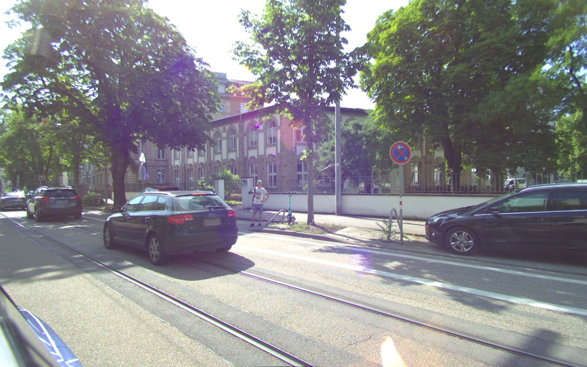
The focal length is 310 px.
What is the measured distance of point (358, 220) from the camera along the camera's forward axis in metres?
12.6

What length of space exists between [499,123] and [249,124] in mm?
19053

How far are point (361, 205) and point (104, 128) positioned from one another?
18785mm

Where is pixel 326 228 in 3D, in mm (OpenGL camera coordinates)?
(1243, -1486, -10056)

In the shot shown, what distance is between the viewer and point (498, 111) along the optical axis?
14.5 metres

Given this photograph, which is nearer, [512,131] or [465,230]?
[465,230]

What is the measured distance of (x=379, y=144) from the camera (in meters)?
19.3

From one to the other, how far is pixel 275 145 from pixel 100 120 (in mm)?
13513

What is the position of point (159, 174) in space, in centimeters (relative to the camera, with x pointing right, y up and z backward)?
(-2000, 121, -4713)

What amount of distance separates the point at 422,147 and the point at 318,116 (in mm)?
23131

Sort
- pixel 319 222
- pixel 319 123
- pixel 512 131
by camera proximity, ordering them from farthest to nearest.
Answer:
pixel 512 131
pixel 319 222
pixel 319 123

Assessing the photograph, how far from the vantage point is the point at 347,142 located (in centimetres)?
1991

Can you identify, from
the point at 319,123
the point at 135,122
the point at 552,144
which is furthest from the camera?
the point at 135,122

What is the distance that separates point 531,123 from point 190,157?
31259 millimetres

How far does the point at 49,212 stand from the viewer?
1387 cm

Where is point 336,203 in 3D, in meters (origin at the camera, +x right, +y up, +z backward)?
(2.24, -0.98, -14.51)

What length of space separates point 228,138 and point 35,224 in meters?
18.4

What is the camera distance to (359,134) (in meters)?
20.1

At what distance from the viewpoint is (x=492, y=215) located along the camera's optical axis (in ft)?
20.7

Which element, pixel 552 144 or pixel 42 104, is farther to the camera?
pixel 42 104

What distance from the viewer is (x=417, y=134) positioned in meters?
19.3

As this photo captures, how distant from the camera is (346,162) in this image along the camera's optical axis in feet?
60.3

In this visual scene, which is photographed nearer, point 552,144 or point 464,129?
point 552,144
